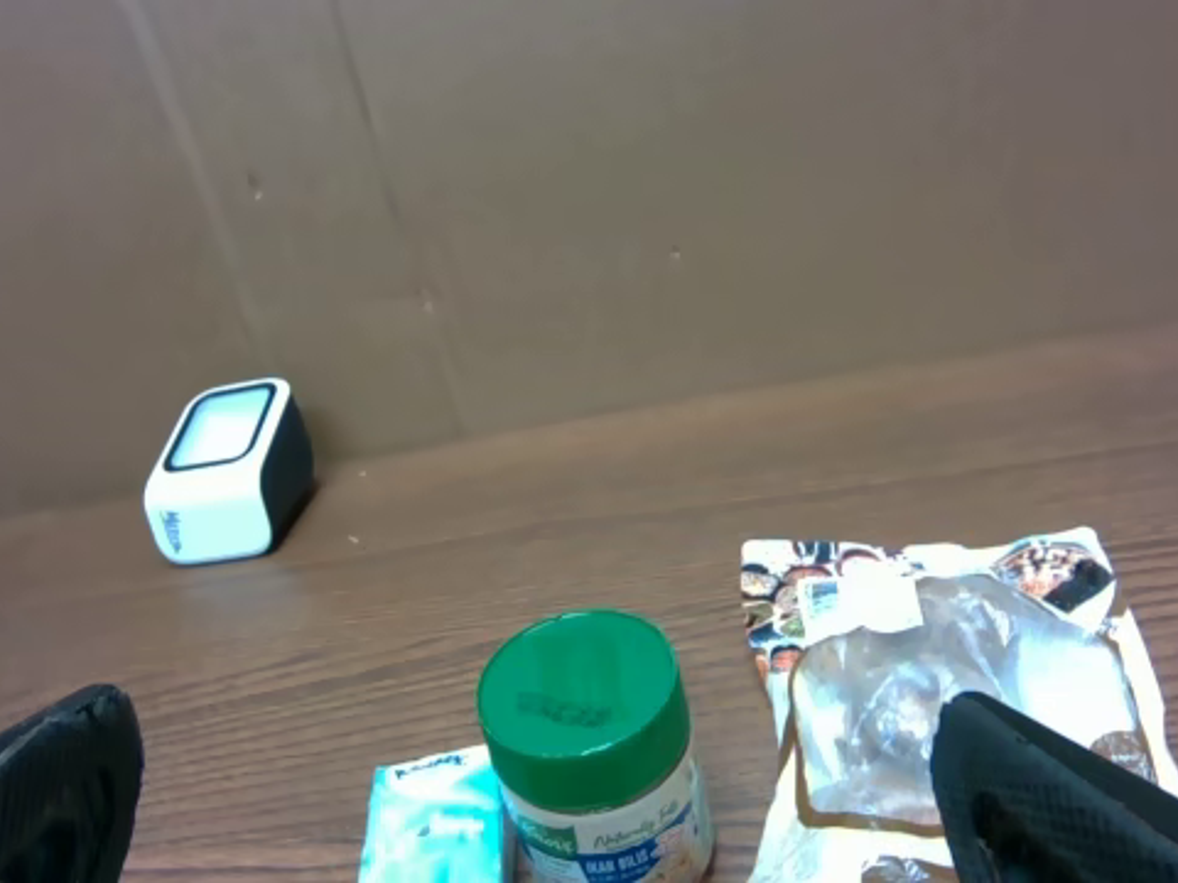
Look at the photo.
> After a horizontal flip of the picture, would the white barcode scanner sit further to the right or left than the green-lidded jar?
right
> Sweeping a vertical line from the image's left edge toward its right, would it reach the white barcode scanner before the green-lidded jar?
yes
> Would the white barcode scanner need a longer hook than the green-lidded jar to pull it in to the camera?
yes
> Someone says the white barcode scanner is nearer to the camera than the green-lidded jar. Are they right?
no
